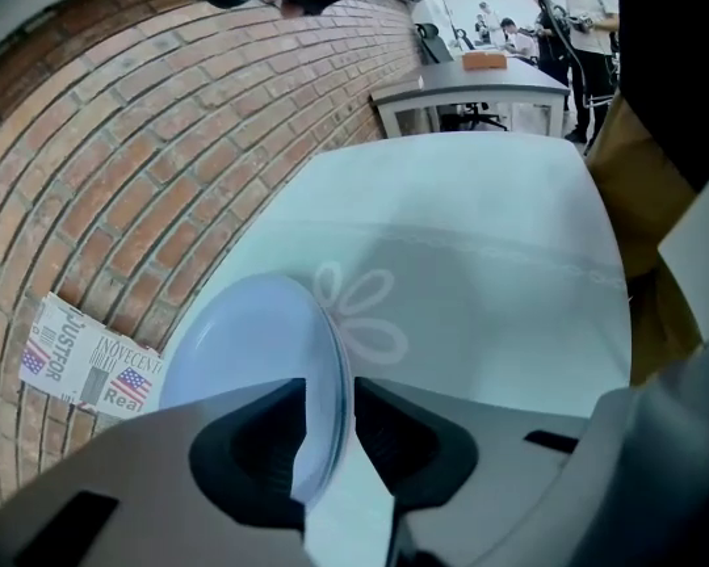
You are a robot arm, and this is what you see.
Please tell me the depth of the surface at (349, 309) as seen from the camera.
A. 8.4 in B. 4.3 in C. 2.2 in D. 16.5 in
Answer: A. 8.4 in
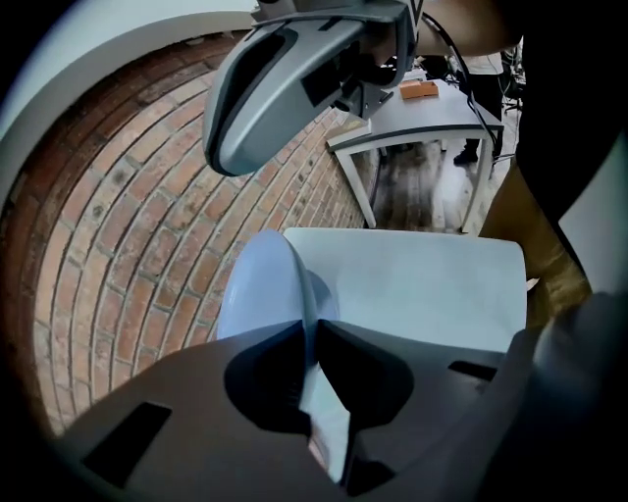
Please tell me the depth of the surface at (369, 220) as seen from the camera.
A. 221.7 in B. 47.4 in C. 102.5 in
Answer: B. 47.4 in
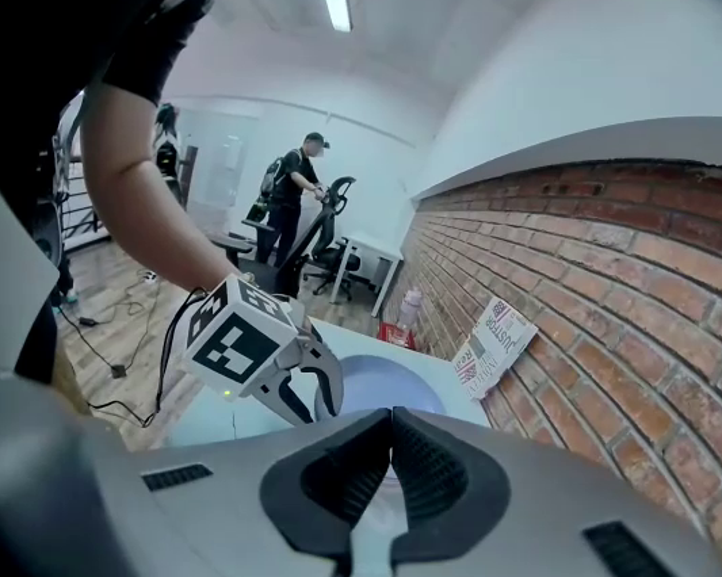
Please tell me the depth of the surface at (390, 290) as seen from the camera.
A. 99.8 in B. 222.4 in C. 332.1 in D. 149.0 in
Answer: A. 99.8 in
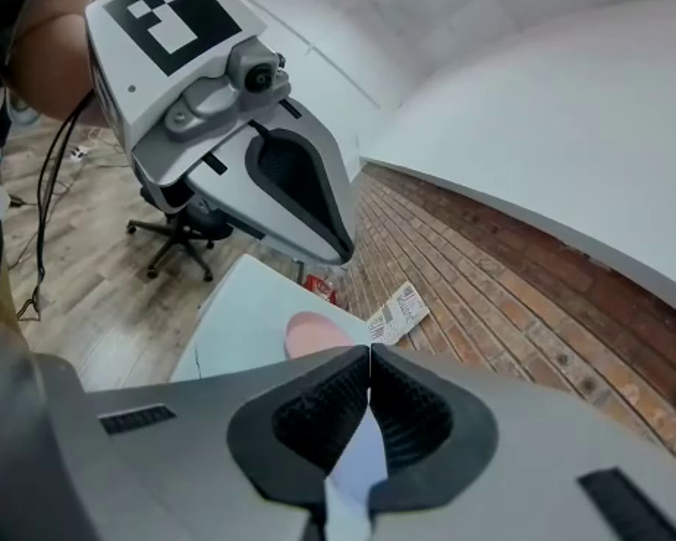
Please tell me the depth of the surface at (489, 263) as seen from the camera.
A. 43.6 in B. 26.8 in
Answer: B. 26.8 in
